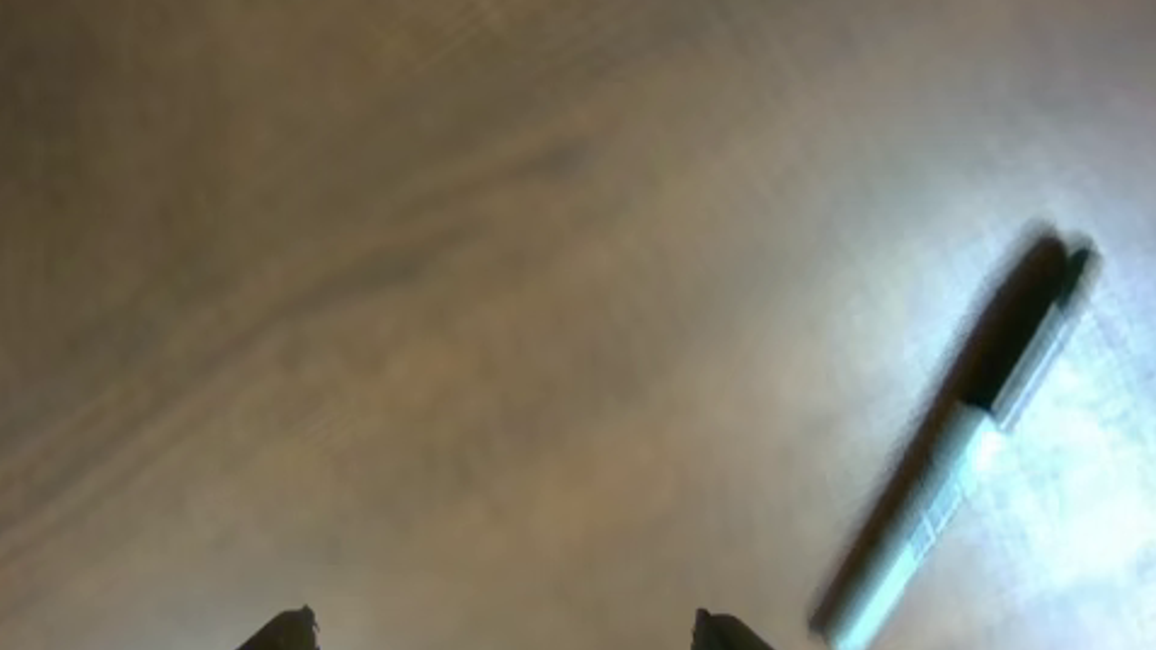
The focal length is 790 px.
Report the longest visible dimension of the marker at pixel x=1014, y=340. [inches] Maybe 5.4 inches.
